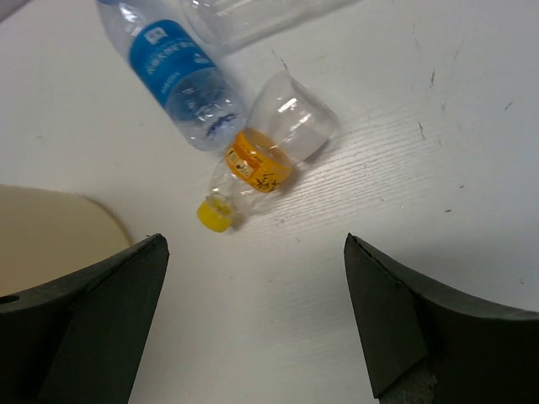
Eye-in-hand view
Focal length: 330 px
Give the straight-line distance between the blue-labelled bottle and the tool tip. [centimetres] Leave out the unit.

19.4

